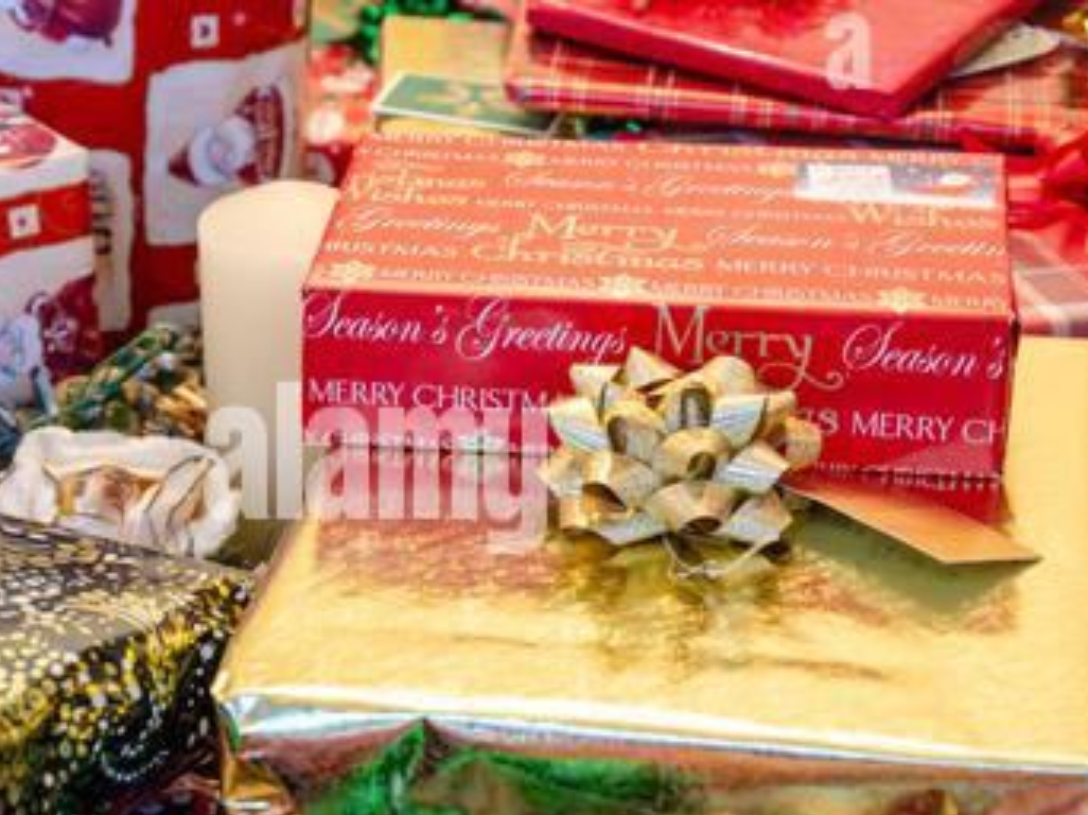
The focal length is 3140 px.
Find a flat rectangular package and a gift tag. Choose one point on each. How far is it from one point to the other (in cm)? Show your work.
Flat rectangular package: at (672, 284), depth ≈ 96.3 cm
Gift tag: at (914, 520), depth ≈ 94.0 cm
Offset across the image ≈ 10.1 cm
Depth offset = 96.3 - 94.0 = 2.3 cm
Straight-line distance = √(offset across the image² + depth offset²) = √(10.1² + 2.3²) = 10.4 cm
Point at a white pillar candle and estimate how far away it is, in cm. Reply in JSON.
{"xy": [259, 332], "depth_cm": 105.2}
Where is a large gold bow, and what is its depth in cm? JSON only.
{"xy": [676, 453], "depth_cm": 92.6}
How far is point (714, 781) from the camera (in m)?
0.864
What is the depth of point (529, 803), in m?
0.873
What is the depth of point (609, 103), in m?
1.219
